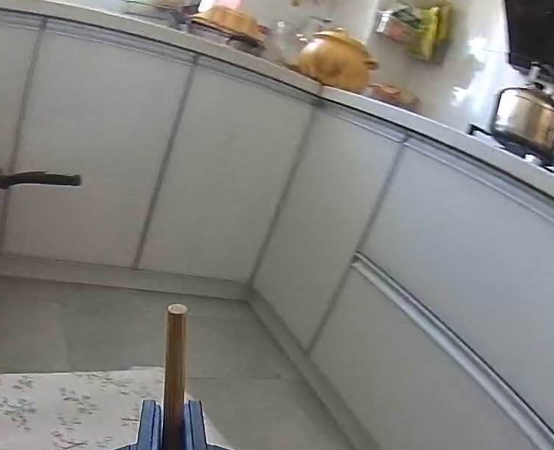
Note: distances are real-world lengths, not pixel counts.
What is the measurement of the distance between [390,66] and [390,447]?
136.6 centimetres

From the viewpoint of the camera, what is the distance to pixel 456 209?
0.922 m

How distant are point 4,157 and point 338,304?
3.068 feet

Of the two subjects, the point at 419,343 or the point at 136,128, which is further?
the point at 136,128

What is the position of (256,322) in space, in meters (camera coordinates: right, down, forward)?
(-0.066, 0.318, 1.487)

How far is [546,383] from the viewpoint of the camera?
67.8 cm

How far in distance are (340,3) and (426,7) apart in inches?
14.09

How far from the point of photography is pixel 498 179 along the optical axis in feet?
2.772

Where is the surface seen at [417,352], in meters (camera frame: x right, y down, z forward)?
(0.313, 0.260, 0.936)

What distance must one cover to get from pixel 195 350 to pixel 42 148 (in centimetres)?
67.9

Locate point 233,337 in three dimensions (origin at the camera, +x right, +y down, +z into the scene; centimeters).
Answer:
(-12.8, 33.6, 134.6)

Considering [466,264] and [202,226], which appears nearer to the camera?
[466,264]

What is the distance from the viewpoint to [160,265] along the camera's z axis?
136.0 cm

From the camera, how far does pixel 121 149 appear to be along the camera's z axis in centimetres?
115.0

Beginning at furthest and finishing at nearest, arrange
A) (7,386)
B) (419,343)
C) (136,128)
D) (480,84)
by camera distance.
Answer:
(480,84) > (136,128) > (419,343) > (7,386)

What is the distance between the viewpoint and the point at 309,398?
1199 millimetres

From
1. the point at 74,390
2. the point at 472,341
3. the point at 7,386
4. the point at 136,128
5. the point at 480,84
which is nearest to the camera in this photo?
the point at 7,386

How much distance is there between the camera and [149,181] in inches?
48.32

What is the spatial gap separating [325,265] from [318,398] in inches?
14.33

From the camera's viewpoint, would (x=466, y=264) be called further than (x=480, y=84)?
No

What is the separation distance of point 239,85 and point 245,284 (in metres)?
0.662

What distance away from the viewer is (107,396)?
1.756 ft

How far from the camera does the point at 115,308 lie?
1.235 meters
